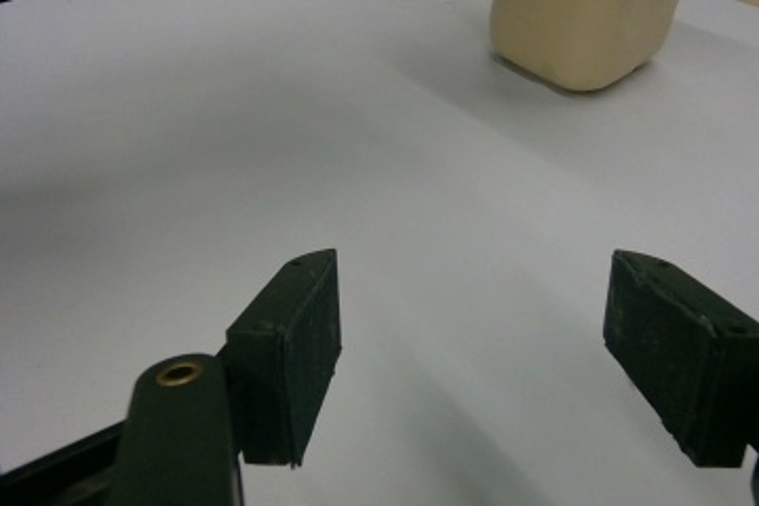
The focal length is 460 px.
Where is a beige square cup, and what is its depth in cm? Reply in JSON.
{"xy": [578, 41], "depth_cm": 22.7}
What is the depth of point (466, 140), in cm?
23.2
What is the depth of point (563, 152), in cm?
22.4
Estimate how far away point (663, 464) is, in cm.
13.3
